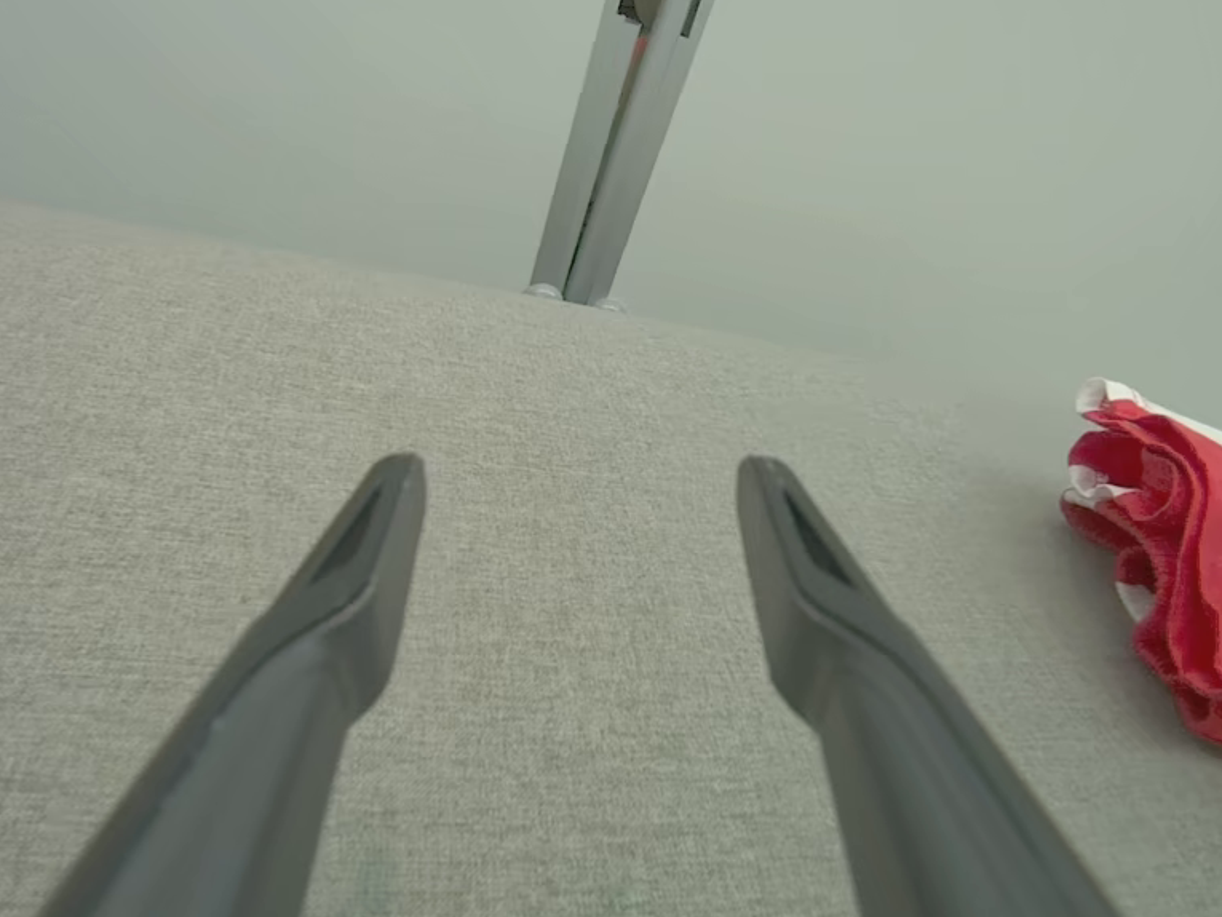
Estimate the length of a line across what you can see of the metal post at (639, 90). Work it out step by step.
Real size ≈ 7.7 cm
Opposite edges: (585, 74), (677, 101)
Apparent size = sqrt((677 - 585)^2 + (101 - 74)^2) = 96 px
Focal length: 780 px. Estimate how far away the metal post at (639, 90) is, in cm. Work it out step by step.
Depth = focal length * real size / apparent size = 780 * 7.7 / 96 = 62.6 cm
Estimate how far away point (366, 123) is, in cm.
58.6
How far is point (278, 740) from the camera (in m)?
0.07
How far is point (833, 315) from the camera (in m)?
0.77
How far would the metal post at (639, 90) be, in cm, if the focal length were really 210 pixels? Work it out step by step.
Depth = focal length * real size / apparent size = 210 * 7.7 / 96 = 16.8 cm
